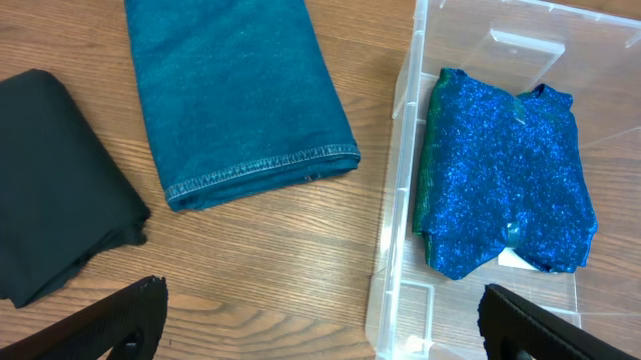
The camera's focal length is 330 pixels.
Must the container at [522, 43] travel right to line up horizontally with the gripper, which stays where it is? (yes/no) No
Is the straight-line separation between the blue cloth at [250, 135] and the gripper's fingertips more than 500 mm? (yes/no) No
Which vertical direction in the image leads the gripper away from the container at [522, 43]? Down
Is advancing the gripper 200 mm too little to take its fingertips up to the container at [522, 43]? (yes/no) Yes
